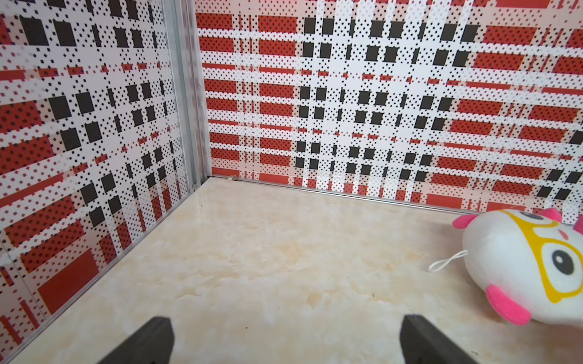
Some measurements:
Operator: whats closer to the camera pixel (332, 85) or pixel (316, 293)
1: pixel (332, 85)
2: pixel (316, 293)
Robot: 2: pixel (316, 293)
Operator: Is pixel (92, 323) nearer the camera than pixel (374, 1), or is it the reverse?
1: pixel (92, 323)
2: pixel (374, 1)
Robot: 1: pixel (92, 323)
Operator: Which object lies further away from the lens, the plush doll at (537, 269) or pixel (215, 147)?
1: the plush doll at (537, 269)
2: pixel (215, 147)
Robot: 2: pixel (215, 147)
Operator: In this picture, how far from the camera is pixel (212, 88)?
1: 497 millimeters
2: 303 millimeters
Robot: 1: 497 millimeters
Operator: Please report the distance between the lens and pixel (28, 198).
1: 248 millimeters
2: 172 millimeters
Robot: 1: 248 millimeters
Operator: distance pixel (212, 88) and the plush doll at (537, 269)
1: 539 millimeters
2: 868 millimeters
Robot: 1: 539 millimeters
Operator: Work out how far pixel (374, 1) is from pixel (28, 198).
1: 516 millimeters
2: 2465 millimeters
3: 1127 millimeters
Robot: 1: 516 millimeters
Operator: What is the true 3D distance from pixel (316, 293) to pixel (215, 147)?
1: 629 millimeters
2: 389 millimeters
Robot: 2: 389 millimeters
